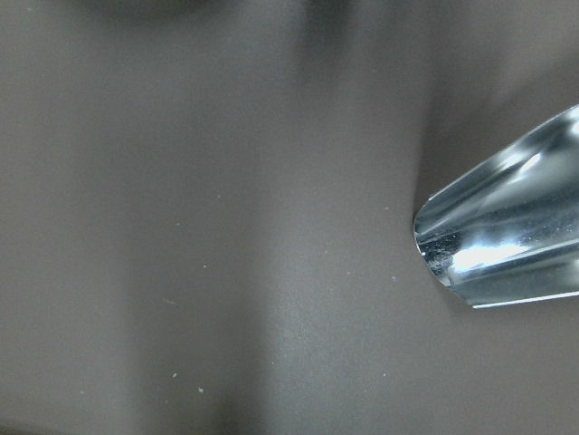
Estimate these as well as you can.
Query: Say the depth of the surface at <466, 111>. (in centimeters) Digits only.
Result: 23.6
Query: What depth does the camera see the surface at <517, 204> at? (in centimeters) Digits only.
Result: 22.4
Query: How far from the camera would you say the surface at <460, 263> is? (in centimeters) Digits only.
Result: 23.9
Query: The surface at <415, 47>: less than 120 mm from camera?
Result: nope
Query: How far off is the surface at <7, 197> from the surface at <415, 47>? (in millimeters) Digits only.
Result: 260
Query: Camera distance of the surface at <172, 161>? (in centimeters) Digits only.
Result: 25.0
